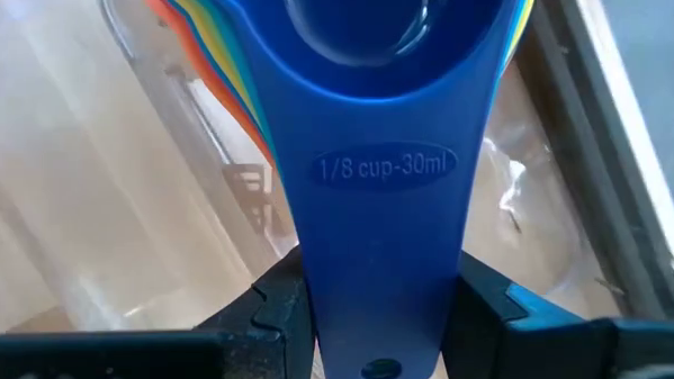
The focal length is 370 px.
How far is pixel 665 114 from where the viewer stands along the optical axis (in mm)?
171

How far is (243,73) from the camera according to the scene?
0.219 feet

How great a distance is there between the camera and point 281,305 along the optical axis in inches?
2.60

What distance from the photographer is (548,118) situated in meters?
0.166

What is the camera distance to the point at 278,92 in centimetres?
6.6

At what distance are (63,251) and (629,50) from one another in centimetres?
27.4

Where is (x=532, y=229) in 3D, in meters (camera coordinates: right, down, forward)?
(0.095, 0.020, 0.176)

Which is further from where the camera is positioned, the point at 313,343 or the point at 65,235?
the point at 65,235

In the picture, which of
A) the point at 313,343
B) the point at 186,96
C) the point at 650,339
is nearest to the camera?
the point at 650,339

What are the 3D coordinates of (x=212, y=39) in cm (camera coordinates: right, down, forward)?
(-2.3, -2.8, 6.8)

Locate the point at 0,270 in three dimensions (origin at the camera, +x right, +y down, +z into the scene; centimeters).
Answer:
(-15.4, 3.7, 16.5)

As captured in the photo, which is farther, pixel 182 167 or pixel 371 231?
pixel 182 167

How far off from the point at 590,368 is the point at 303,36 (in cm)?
6.6

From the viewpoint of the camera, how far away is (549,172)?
0.173 metres

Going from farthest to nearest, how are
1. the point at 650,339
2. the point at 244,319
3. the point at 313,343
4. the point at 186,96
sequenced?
1. the point at 186,96
2. the point at 313,343
3. the point at 244,319
4. the point at 650,339

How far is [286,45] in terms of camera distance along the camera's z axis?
66mm

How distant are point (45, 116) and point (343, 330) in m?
0.160

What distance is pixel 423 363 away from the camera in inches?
3.77

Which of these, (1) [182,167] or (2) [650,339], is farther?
(1) [182,167]

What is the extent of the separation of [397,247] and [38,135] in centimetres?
16.8

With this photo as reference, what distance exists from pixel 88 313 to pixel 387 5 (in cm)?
18.7

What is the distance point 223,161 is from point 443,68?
0.121 metres

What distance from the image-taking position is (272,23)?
0.065 m
